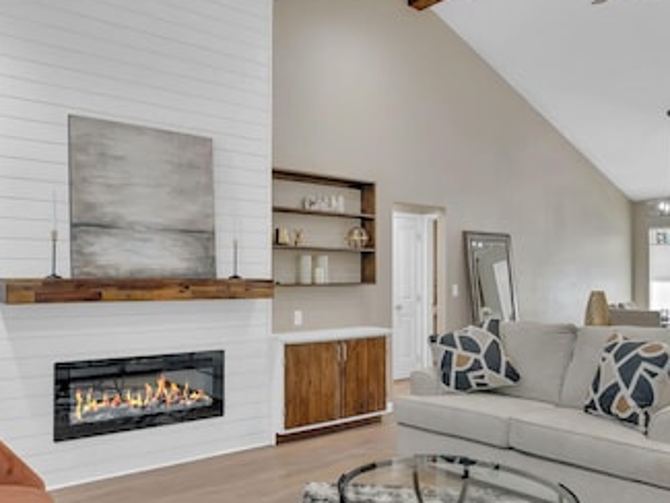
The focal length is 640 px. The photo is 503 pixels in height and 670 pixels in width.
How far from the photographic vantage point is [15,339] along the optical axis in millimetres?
3656

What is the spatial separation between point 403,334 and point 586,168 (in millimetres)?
3693

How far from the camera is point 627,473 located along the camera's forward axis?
10.0 feet

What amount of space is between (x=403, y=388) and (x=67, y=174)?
433cm

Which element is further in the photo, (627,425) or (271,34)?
(271,34)

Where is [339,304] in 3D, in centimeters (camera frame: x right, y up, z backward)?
(3, -49, -584)

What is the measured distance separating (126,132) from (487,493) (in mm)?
3107

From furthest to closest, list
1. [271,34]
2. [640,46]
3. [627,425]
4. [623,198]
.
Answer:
[623,198], [640,46], [271,34], [627,425]

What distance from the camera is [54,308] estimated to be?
382cm

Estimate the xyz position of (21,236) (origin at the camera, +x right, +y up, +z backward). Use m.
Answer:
(-1.88, 0.09, -3.74)

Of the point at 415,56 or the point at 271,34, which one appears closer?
the point at 271,34

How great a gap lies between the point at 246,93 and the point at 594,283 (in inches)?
245

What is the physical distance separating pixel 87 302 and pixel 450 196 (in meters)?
4.21

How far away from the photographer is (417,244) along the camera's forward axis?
7629 millimetres

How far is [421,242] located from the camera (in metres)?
7.60

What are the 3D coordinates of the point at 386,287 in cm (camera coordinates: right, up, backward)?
(48, -36, -621)

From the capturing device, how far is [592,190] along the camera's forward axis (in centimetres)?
909

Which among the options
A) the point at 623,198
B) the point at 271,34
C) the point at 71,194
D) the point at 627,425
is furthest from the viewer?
the point at 623,198

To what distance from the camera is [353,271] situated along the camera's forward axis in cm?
598

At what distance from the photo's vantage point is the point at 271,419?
15.9ft

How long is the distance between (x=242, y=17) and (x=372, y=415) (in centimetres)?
336

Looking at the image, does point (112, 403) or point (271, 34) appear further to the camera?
point (271, 34)

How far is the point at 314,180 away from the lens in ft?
18.5
